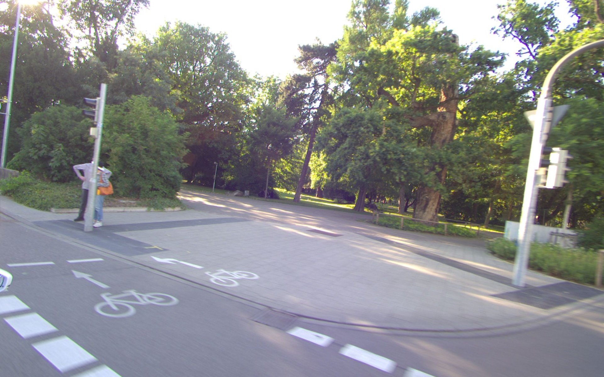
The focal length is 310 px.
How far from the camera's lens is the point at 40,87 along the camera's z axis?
14985 mm

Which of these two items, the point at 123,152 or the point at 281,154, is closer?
the point at 123,152

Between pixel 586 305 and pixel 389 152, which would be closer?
pixel 586 305

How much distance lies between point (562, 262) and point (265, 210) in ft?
46.8

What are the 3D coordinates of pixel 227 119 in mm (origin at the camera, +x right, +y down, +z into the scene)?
(-7835, -7684, 32147)

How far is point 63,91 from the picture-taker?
15.4 meters

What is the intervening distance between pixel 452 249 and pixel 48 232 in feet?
41.8

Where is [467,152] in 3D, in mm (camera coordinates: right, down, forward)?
(9780, -2529, 18495)

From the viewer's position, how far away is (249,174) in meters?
42.8

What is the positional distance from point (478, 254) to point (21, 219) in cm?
1444

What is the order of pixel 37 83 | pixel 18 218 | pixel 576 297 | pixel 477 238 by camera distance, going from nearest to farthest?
pixel 576 297 → pixel 18 218 → pixel 37 83 → pixel 477 238

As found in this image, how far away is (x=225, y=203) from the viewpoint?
20.8 metres

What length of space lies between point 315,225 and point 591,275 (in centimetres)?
931

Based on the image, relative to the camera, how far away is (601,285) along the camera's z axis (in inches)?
326

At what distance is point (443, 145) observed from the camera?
20.9m

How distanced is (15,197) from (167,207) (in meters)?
4.57

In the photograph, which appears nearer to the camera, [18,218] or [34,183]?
[18,218]

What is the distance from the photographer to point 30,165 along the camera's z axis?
488 inches

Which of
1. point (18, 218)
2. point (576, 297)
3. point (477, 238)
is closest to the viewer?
point (576, 297)

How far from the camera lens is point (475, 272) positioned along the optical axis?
8.02m

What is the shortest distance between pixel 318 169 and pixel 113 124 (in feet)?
171

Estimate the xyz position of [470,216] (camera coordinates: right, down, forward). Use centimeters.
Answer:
(2386, 265, 4423)

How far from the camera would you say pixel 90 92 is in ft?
48.6
